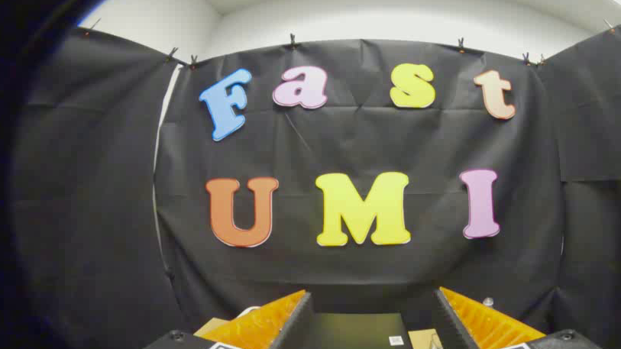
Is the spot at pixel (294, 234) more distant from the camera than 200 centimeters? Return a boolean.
False

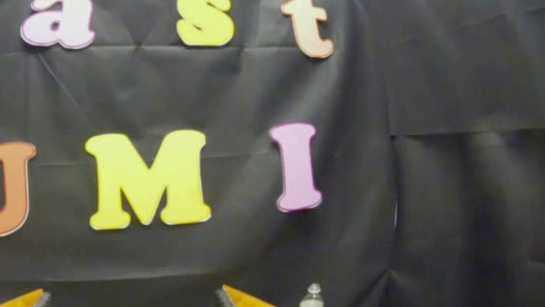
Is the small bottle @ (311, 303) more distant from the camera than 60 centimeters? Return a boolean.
True

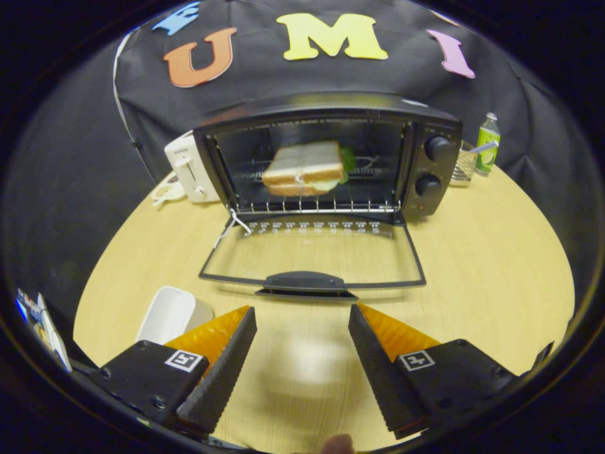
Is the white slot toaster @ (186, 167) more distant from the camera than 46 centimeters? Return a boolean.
False

